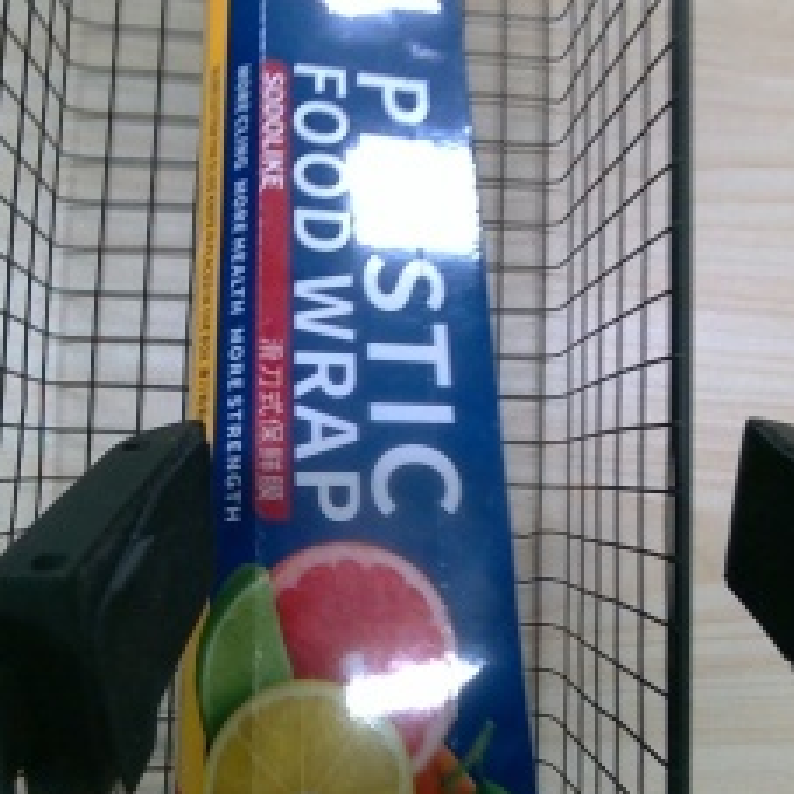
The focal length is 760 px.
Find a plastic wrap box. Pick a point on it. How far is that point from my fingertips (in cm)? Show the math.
Where the fingertips would meet: pixel (464, 470), depth ≈ 11.4 cm
Plastic wrap box: pixel (393, 435), depth ≈ 12.3 cm
Forward = object depth - fingertip depth = 12.3 - 11.4 = 0.9 cm
Right of the fingertips ≈ -1.1 cm
Down from the fingertips ≈ -0.5 cm
Total distance = √(forward² + right² + down²) = √(0.9² + (-1.1)² + (-0.5)²) = 1.5 cm
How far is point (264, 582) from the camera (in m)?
0.113
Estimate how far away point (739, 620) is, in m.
0.228
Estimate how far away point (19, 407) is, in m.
0.207
